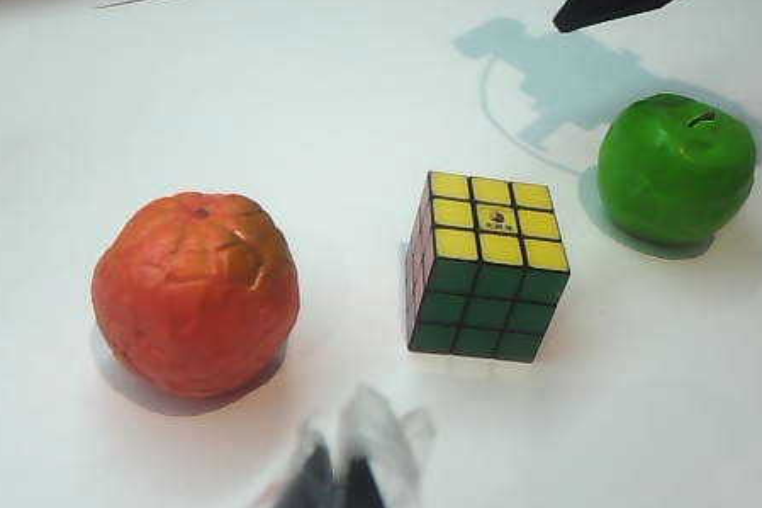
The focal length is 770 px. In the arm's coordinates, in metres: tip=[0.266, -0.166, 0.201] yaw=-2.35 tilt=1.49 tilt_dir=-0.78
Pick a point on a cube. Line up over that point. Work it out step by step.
Cube: pixel (487, 262)
Going straight down, the gripper lands: below the picture
Gap right in the picture ≈ 0.051 m
Gap up in the picture ≈ 0.179 m
Picture right, in the arm's axes = (cos(yaw), sin(yaw)) = (cos(-2.35), sin(-2.35)) = (-0.703, -0.711)
Picture up, in the arm's axes = (-sin(yaw), cos(yaw)) = (0.711, -0.703)
Move = gap right × picture right + gap up × picture up = 0.051 × (-0.703, -0.711) + 0.179 × (0.711, -0.703) = (0.091, -0.162) m
New position = tip + move = (0.266, -0.166) + (0.091, -0.162) = (0.357, -0.328) m
Distance to move = √(0.091² + (-0.162)²) = 0.186 m
Lined up before the move (within 0.02 m)? 0.186 ≥ 0.02, so no
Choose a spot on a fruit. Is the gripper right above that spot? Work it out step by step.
Fruit: pixel (194, 289)
Going straight down, the gripper lands: below the picture
Gap right in the picture ≈ -0.054 m
Gap up in the picture ≈ 0.135 m
Picture right, in the arm's axes = (cos(yaw), sin(yaw)) = (cos(-2.35), sin(-2.35)) = (-0.703, -0.711)
Picture up, in the arm's axes = (-sin(yaw), cos(yaw)) = (0.711, -0.703)
Move = gap right × picture right + gap up × picture up = -0.054 × (-0.703, -0.711) + 0.135 × (0.711, -0.703) = (0.134, -0.057) m
New position = tip + move = (0.266, -0.166) + (0.134, -0.057) = (0.400, -0.223) m
Distance to move = √(0.134² + (-0.057)²) = 0.146 m
Lined up (within 0.02 m)? 0.146 ≥ 0.02, so no
